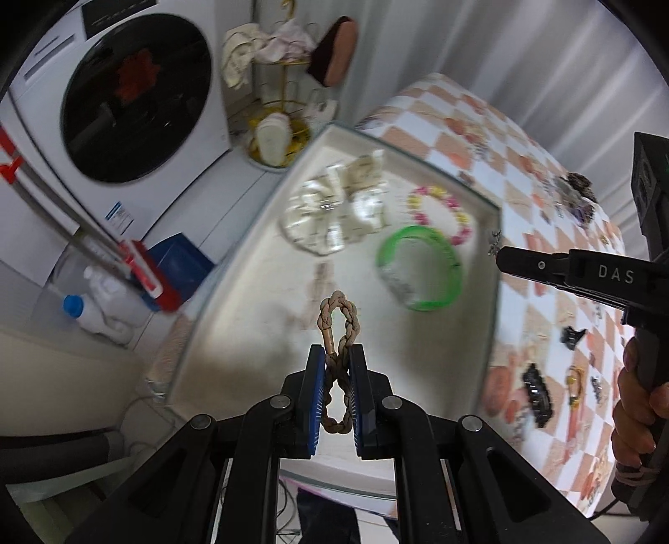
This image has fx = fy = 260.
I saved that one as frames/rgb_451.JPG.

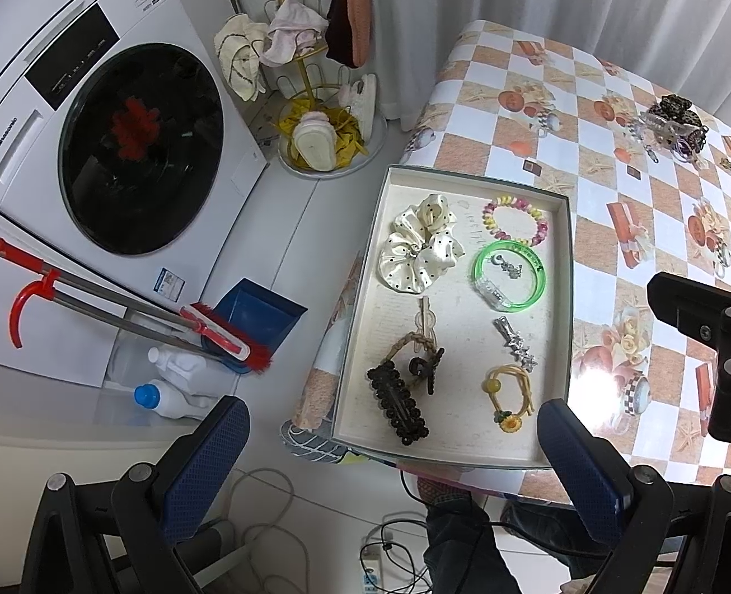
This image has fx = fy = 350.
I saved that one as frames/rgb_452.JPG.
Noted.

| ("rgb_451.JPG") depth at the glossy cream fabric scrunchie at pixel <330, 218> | 19.6 cm. |
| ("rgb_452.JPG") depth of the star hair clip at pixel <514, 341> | 31.8 cm. |
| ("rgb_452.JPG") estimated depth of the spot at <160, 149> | 64.6 cm. |
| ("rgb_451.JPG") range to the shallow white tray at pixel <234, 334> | 18.0 cm. |
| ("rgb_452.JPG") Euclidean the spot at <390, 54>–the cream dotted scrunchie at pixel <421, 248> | 83.8 cm. |
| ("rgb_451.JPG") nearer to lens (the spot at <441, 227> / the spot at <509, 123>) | The spot at <441, 227>. |
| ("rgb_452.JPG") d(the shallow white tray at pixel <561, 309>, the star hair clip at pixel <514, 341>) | 6.2 cm. |
